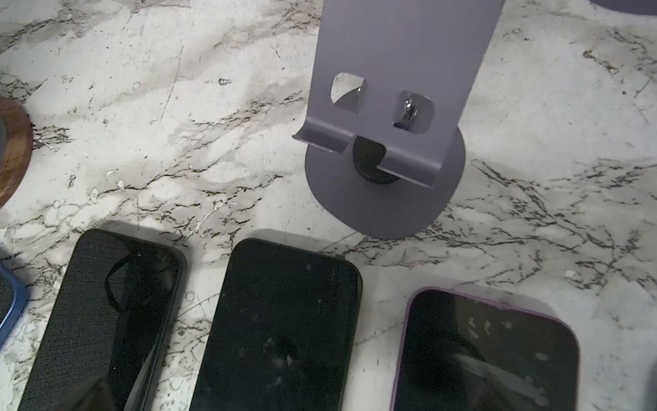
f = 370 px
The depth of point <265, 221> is 0.21 m.
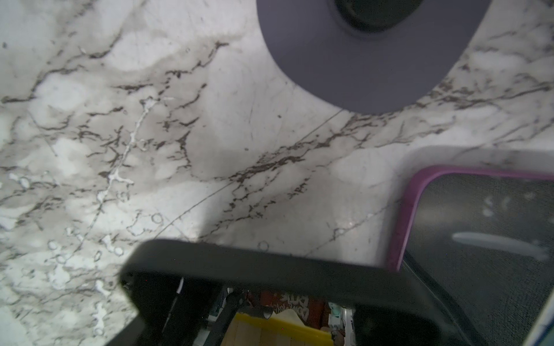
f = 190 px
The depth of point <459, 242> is 0.09 m.
